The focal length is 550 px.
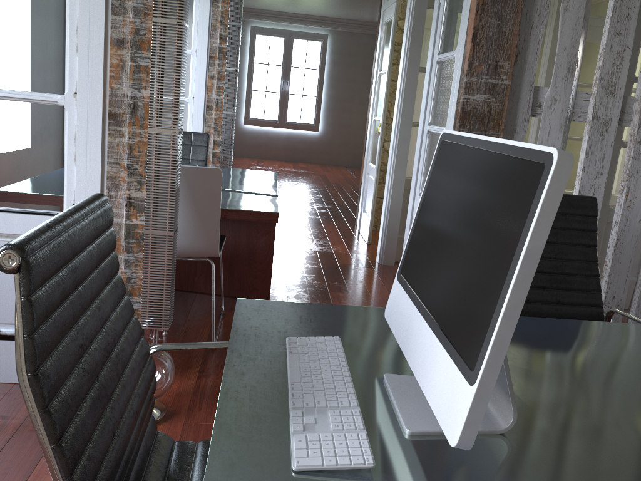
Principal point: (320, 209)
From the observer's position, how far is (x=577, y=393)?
1094 mm

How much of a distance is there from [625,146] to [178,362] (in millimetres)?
3222

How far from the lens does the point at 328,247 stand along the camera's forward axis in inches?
195

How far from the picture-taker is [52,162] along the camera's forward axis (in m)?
2.14

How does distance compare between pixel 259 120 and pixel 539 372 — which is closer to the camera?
pixel 539 372

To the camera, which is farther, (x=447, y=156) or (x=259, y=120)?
(x=259, y=120)

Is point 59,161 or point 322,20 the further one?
point 322,20

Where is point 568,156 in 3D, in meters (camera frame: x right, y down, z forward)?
(0.30, -0.06, 0.67)

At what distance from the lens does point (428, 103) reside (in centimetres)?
354

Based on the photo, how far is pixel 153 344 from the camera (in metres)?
2.11

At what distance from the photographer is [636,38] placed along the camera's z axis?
12.0 feet

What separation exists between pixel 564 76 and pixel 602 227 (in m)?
2.15

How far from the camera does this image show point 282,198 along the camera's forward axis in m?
7.22

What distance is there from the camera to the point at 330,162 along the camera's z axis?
1196 cm

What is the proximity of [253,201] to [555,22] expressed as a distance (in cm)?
295

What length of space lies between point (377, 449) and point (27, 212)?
6.01ft

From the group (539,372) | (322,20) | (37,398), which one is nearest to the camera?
(37,398)

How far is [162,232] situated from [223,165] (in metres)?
3.16

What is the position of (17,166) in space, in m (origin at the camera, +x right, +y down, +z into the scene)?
(-1.16, -0.16, 2.13)

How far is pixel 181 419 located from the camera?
7.02 feet

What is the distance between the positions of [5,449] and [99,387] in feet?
4.21

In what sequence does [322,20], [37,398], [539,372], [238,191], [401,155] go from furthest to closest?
1. [322,20]
2. [401,155]
3. [238,191]
4. [539,372]
5. [37,398]

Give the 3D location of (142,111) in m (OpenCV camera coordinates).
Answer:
(-0.67, -0.37, 2.09)
